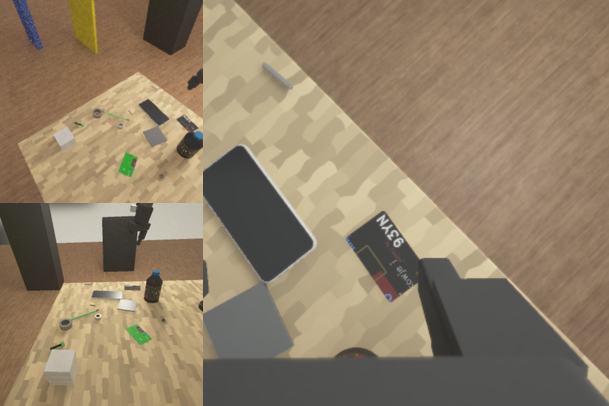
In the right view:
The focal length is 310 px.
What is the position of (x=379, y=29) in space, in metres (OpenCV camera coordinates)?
(-0.099, -0.638, 1.103)

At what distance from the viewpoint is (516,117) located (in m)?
1.08

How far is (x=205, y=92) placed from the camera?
35.5cm

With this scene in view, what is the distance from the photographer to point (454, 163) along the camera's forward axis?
3.501ft

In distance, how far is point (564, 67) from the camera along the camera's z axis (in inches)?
43.46

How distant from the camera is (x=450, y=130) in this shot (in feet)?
3.53

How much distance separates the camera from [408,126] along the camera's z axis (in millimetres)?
1075

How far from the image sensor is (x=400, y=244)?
0.34 meters

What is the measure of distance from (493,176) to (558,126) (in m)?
0.28

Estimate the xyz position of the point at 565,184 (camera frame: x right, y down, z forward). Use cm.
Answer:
(53.0, -6.3, 106.9)

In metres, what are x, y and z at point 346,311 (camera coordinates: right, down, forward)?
(-0.065, 0.118, 0.337)

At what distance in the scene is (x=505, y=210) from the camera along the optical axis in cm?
105.7

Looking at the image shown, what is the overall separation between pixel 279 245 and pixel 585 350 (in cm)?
106.2

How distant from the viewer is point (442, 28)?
1108mm
